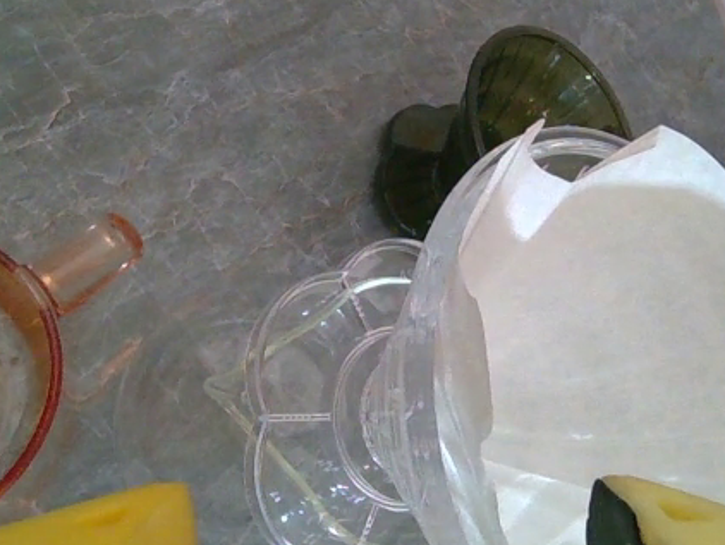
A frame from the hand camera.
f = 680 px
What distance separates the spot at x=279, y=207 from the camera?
It's roughly 30.7 centimetres from the lens.
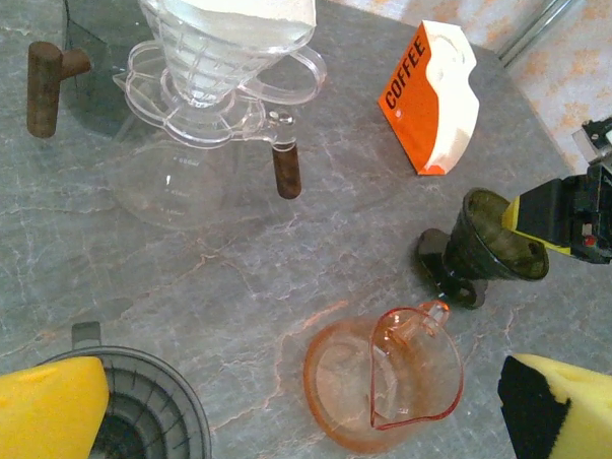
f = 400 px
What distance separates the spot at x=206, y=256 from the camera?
It's roughly 33.7 centimetres from the lens.
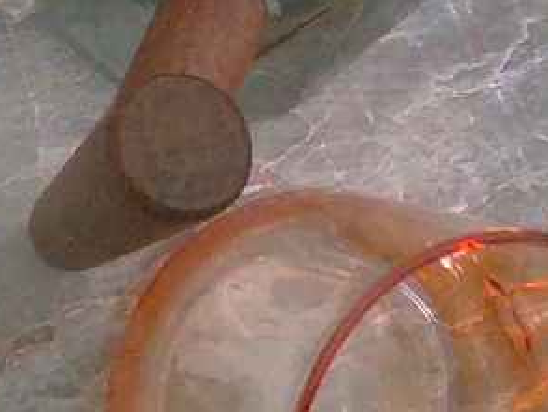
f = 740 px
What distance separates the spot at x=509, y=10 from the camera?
It's roughly 22.0 centimetres from the lens.
